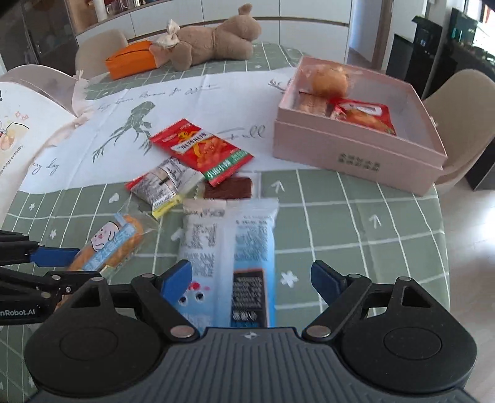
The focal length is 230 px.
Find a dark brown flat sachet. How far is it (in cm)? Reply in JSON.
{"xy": [229, 188], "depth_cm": 23.8}
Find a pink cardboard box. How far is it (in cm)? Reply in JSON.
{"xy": [356, 155], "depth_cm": 22.3}
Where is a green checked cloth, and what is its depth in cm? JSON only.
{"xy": [356, 236], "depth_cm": 20.5}
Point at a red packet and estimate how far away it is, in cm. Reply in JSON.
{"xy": [365, 116], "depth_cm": 27.4}
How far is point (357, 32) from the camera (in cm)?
222.5
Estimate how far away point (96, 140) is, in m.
0.320
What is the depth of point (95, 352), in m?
0.040
